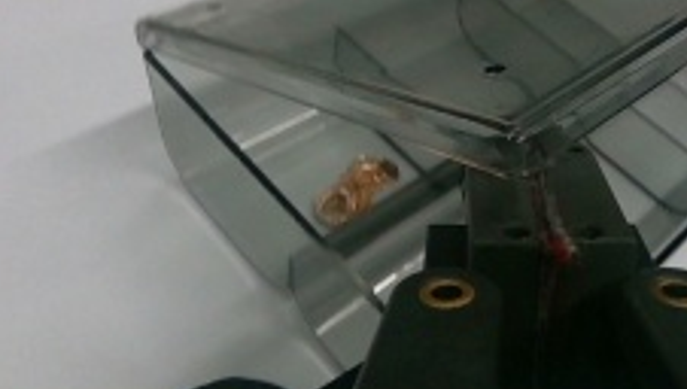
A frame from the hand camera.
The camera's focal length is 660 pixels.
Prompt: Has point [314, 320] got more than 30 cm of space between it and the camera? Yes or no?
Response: no

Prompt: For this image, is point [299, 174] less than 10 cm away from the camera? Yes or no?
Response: no

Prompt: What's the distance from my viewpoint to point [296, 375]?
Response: Around 16.7 cm.

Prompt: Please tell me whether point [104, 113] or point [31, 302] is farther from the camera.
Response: Point [104, 113] is the farther one.

